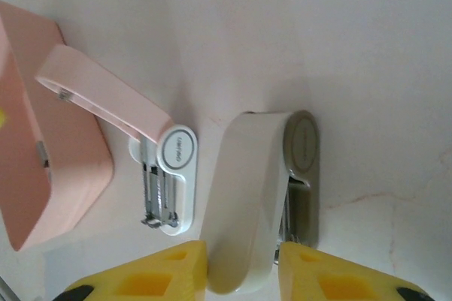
Between the white stapler @ (252, 194) and the pink tray @ (37, 172), the end effector is closest to the white stapler.
Looking down the gripper's axis, the fingertips are behind the pink stapler @ (169, 168) by 5.9 cm.
The left/right displacement of the pink stapler @ (169, 168) relative to the tool tip is 3.7 cm left.
